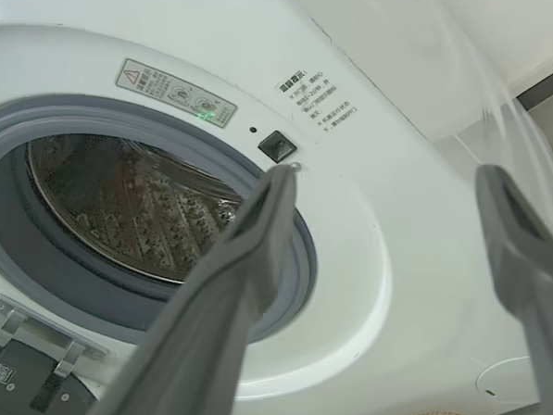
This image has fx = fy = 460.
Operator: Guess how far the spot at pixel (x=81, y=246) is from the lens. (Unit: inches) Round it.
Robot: 25
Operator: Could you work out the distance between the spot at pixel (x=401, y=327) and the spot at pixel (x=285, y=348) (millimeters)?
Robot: 158
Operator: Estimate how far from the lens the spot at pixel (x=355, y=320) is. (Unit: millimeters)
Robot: 503
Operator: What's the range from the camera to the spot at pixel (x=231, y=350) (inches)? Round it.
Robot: 3
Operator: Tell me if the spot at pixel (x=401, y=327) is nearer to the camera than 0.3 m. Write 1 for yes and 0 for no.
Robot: 0
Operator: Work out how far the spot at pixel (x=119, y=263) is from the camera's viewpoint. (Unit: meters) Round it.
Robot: 0.66
